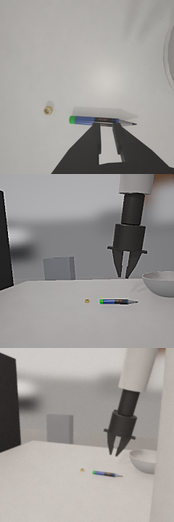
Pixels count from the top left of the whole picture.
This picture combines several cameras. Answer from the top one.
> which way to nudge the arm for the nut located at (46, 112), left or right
For the nut located at (46, 112), it's left.
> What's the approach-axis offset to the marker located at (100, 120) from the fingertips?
2.2in or so.
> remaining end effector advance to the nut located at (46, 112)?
That'd be 3.2in.
